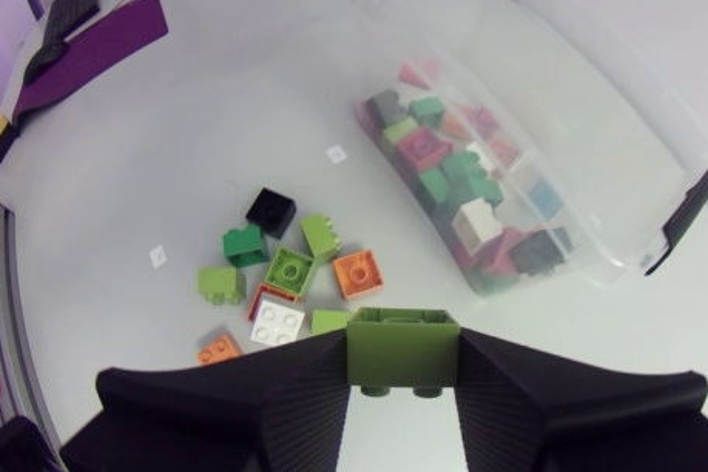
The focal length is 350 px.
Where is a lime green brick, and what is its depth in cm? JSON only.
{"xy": [316, 224], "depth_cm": 26.5}
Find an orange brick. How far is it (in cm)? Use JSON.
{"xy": [357, 273], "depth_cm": 27.3}
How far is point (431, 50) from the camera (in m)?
0.154
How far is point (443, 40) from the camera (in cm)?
32.0
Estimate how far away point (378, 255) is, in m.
0.297
